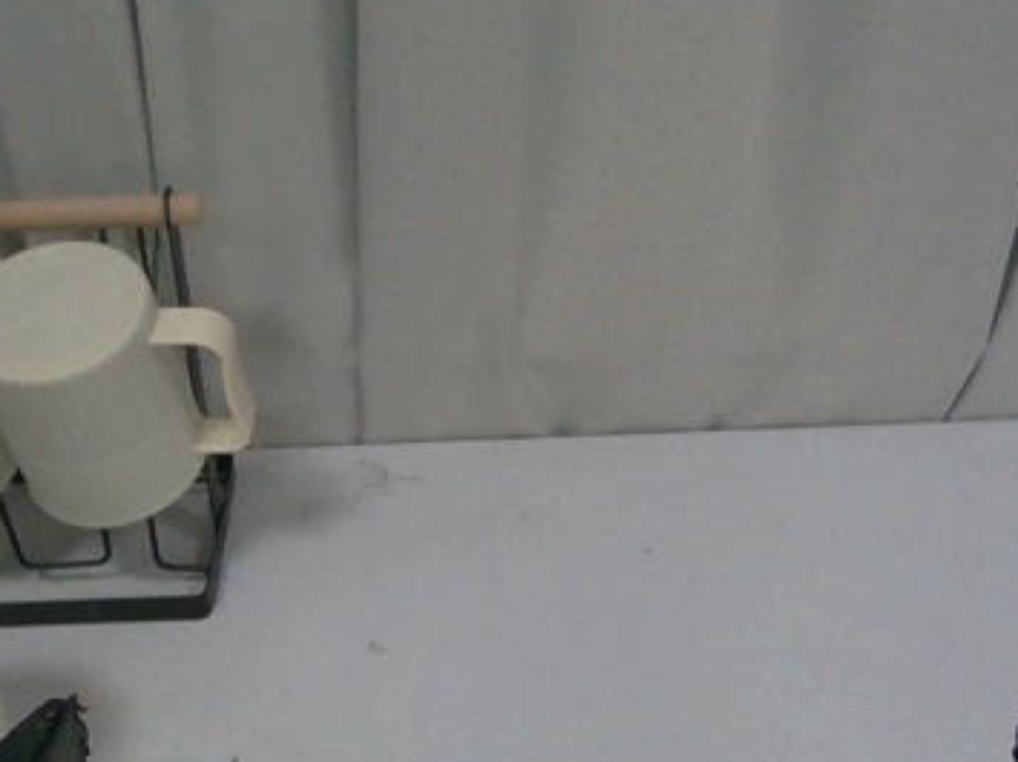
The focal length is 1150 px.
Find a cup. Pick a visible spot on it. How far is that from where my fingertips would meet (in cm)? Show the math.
Where the fingertips would meet: at (502, 705), depth: about 10.0 cm
Cup: at (70, 346), depth: about 42.0 cm
Forward = object depth - fingertip depth = 42.0 - 10.0 = 32.0 cm
Right of the fingertips: about -13.3 cm
Down from the fingertips: about -6.0 cm
Distance = sqrt(forward^2 + right^2 + down^2) = sqrt(32.0^2 + (-13.3)^2 + (-6.0)^2) = 35.2 cm
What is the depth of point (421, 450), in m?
0.644
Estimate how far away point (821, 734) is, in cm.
45.2
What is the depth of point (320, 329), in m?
0.595
